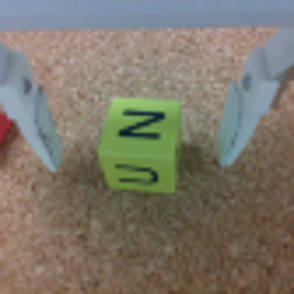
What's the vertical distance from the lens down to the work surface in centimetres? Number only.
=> 16.9
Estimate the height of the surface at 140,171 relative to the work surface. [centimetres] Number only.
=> 2.2
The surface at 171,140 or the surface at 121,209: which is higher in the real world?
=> surface at 171,140
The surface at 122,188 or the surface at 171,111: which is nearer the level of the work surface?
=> surface at 122,188
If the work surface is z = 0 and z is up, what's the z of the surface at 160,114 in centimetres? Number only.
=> 3.6
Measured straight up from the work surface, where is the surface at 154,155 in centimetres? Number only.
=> 3.6
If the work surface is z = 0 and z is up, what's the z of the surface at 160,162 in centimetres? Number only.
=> 3.2
